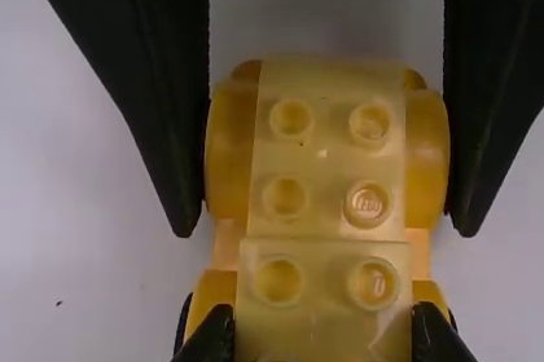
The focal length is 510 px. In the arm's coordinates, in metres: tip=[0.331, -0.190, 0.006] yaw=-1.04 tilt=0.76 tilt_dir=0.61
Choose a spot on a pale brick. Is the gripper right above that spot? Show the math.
Pale brick: pixel (323, 354)
Where the gripper would land: (314, 335)
Error right in the image ≈ 0.002 m
Error up in the image ≈ -0.004 m
Image right, in the arm's axes = (cos(yaw), sin(yaw)) = (cos(-1.04), sin(-1.04)) = (0.506, -0.862)
Image up, in the arm's axes = (-sin(yaw), cos(yaw)) = (0.862, 0.506)
Move = error right × image right + error up × image up = 0.002 × (0.506, -0.862) + (-0.004) × (0.862, 0.506) = (-0.002, -0.004) m
Target = tip + move = (0.331, -0.190) + (-0.002, -0.004) = (0.329, -0.194) m
Distance to move = √((-0.002)² + (-0.004)²) = 0.004 m
Lined up (within 0.02 m)? 0.004 < 0.02, so yes
